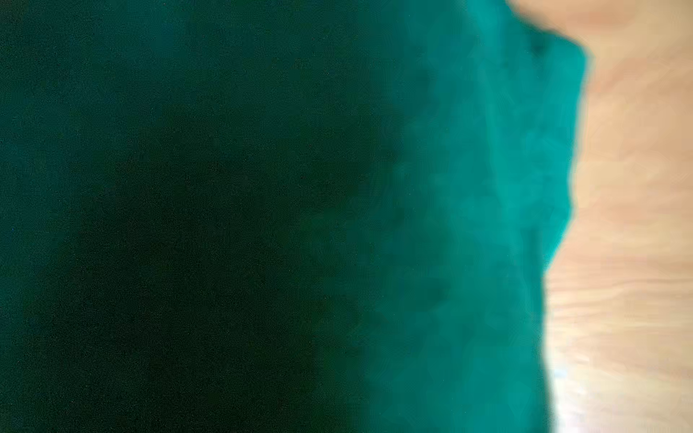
The spot at (x=604, y=83) sits 9.4 cm from the camera.
The spot at (x=578, y=76) and the spot at (x=541, y=104) sit about 1.5 cm from each other.
The camera is separated from the spot at (x=578, y=76) by 9.3 cm.
